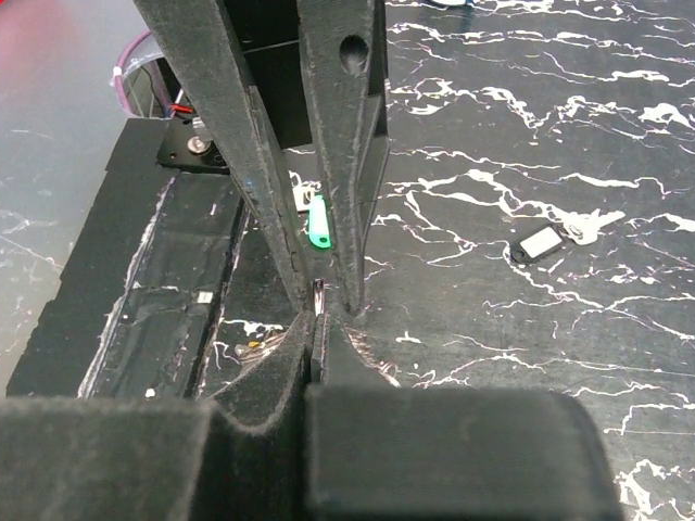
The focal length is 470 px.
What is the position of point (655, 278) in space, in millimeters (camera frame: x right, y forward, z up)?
(226, 346, -13)

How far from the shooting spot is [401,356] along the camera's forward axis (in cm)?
31.5

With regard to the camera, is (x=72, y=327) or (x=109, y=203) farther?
(x=109, y=203)

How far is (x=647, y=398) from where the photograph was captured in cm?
30.0

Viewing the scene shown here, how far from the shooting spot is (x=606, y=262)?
0.352m

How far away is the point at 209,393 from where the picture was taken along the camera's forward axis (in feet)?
0.991

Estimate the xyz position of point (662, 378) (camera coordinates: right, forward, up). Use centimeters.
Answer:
(20.7, 30.7, -7.7)

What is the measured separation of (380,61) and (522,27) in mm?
422

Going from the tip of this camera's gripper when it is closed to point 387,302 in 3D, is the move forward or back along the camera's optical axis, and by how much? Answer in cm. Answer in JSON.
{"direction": "forward", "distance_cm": 18.6}

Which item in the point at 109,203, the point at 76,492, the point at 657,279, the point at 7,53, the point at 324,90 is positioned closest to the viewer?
the point at 76,492

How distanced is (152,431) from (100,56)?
0.555 metres

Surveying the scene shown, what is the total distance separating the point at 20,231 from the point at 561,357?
41.6cm

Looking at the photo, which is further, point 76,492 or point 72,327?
point 72,327

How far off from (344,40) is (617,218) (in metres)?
0.327

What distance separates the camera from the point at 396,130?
42.2 centimetres

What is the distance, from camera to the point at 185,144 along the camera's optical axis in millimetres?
406

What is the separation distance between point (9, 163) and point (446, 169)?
0.380 m

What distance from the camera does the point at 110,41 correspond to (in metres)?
0.492

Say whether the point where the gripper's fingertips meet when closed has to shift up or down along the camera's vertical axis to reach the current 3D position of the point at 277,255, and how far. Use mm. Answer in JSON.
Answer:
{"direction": "up", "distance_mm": 21}

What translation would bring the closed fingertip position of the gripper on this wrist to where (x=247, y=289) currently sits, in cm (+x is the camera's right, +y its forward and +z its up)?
(-6.3, 19.2, -0.2)

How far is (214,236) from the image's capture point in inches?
14.43

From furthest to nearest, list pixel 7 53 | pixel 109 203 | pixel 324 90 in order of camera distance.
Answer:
1. pixel 7 53
2. pixel 109 203
3. pixel 324 90

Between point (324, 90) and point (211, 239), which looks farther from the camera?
point (211, 239)

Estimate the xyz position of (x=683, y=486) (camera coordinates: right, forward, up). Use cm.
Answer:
(19.7, 27.4, -13.3)

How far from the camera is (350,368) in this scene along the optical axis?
0.094 metres

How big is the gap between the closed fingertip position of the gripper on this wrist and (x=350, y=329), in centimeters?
17.9

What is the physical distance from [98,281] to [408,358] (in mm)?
232
